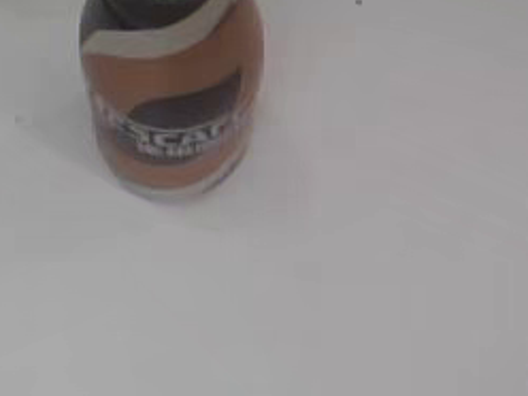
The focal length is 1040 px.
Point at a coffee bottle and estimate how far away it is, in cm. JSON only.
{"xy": [171, 35], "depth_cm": 28.6}
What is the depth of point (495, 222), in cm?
40.2
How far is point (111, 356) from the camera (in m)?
0.380
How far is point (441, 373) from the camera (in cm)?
38.7
